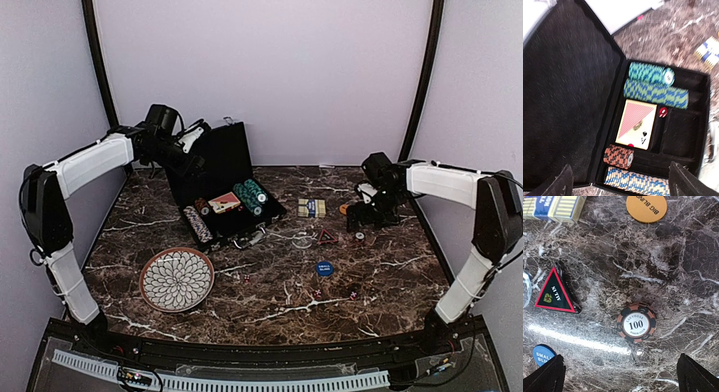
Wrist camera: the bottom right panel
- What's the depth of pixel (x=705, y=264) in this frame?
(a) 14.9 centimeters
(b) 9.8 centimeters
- (a)
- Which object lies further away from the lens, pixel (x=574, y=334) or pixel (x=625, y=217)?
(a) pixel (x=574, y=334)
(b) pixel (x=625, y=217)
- (a)
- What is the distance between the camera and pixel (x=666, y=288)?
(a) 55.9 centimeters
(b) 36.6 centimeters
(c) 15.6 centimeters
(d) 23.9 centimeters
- (c)
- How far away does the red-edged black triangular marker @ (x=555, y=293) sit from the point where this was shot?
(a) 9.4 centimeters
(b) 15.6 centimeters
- (b)
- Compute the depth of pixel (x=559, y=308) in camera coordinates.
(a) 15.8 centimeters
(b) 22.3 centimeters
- (a)
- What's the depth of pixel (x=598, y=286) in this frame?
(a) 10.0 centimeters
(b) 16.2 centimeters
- (b)
